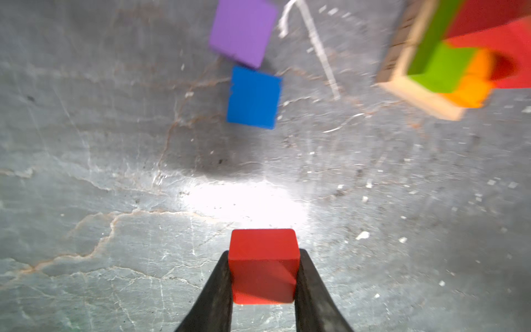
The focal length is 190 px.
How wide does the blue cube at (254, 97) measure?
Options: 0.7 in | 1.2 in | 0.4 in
1.2 in
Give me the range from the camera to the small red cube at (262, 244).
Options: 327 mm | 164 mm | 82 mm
82 mm
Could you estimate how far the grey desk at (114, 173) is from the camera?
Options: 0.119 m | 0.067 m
0.119 m
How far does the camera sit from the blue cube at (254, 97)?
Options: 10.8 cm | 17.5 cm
10.8 cm
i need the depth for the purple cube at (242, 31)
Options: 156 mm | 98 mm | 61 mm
98 mm
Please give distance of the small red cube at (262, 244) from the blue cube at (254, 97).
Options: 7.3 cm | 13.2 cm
7.3 cm
